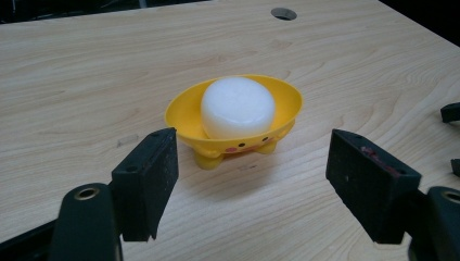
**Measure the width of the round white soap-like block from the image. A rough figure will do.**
0.06m

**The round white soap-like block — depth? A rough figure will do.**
0.20m

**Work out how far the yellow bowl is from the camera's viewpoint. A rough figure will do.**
0.21m

